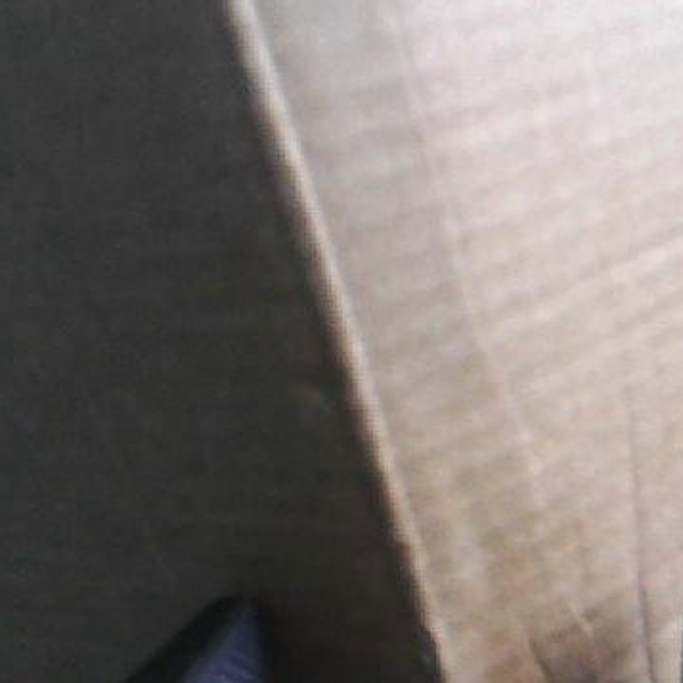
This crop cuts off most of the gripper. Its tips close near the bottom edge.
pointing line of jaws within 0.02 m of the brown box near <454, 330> No.
